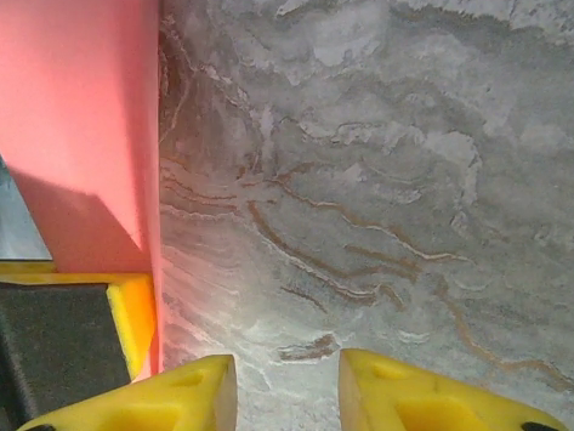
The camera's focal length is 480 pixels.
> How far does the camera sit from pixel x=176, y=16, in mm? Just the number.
175
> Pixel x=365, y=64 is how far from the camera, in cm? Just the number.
12.4
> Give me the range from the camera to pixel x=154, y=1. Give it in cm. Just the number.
17.7
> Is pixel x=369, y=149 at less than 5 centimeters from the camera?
no
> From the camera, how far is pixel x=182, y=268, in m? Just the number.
0.185
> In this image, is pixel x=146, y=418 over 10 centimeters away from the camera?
no
